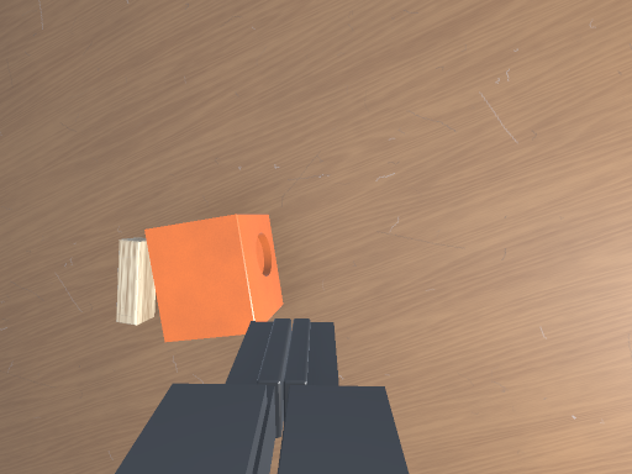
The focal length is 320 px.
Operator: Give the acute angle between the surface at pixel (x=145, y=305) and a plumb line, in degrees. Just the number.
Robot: 0
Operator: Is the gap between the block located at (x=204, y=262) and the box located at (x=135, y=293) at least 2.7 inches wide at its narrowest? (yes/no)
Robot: no
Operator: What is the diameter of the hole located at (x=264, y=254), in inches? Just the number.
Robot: 1.1
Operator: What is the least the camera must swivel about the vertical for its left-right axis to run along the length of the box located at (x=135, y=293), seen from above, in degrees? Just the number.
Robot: 85
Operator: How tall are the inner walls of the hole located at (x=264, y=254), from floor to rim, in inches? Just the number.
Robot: 0.2
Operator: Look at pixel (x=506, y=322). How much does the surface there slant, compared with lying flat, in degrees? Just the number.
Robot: 0
